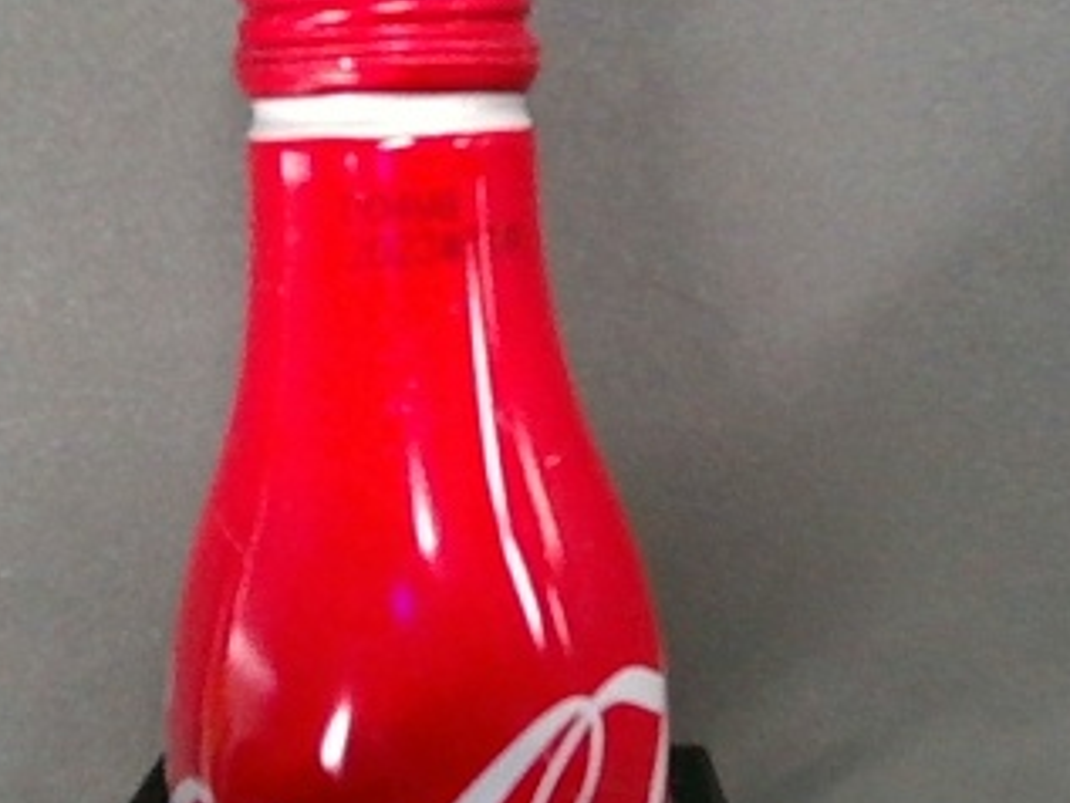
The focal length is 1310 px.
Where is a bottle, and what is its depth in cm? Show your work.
Location: (413, 757)
Endpoints: (200, 528), (626, 528)
Size in pixels = 626 - 200 = 426 px
Physical size ≈ 4.0 cm
Depth = focal length * physical size / size in pixels = 1310 * 4.0 / 426 = 12.3 cm
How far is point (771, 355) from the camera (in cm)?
15.4
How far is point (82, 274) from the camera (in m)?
0.15
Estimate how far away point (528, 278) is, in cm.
12.0
